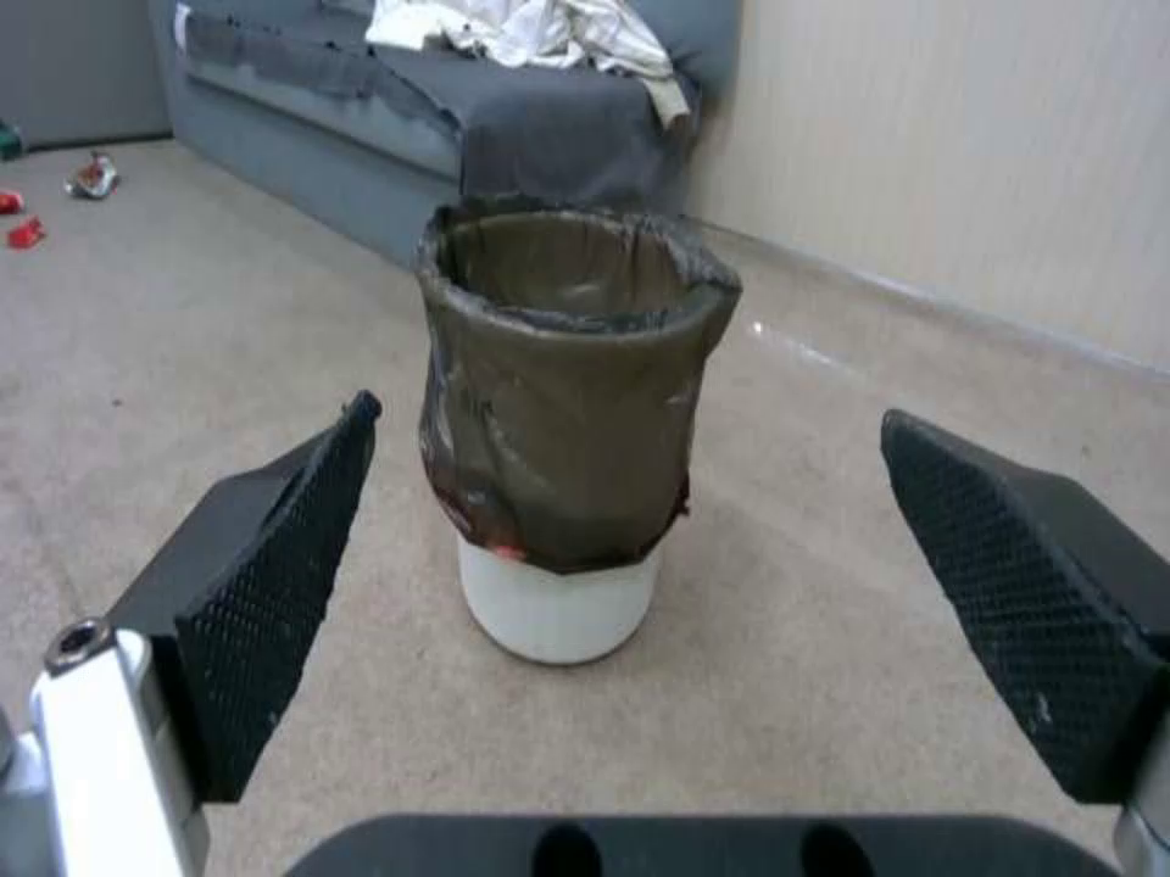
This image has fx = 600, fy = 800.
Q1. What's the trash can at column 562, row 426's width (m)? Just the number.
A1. 0.222

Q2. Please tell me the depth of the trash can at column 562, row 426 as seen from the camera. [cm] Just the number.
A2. 42.3

